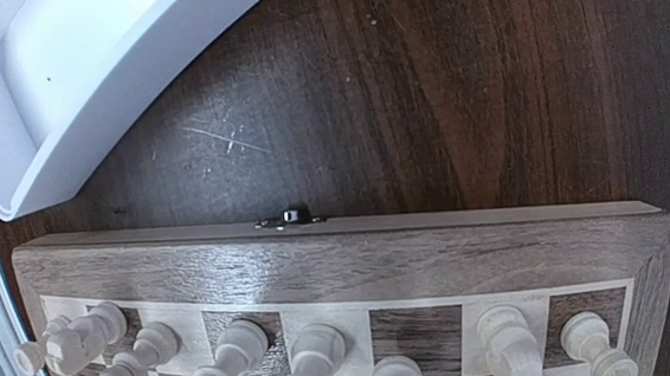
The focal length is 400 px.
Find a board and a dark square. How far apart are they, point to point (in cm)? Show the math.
Board: pixel (405, 284), depth ≈ 12.7 cm
Dark square: pixel (420, 334), depth ≈ 13.1 cm
Difference in the image plane ≈ 1.9 cm
Depth difference = 13.1 - 12.7 = 0.4 cm
Distance = sqrt(difference in the image plane^2 + depth difference^2) = sqrt(1.9^2 + 0.4^2) = 1.9 cm
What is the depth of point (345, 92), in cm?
13.8
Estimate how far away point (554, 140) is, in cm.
13.8
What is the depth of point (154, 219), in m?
0.152
